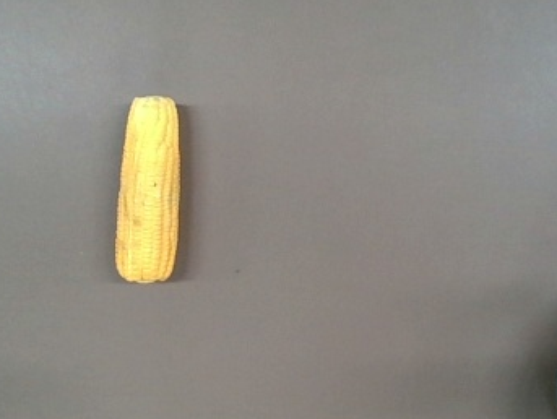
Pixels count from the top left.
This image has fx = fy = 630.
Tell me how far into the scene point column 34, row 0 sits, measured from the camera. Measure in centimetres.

~54.4 centimetres

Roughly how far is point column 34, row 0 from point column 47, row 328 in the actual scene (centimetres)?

~28.9 centimetres

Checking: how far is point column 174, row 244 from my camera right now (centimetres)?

~53.1 centimetres

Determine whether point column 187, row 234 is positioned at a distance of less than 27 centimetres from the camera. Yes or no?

no

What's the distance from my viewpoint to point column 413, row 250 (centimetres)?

~56.5 centimetres

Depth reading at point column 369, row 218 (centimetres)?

~56.2 centimetres

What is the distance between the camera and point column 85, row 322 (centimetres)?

~56.8 centimetres

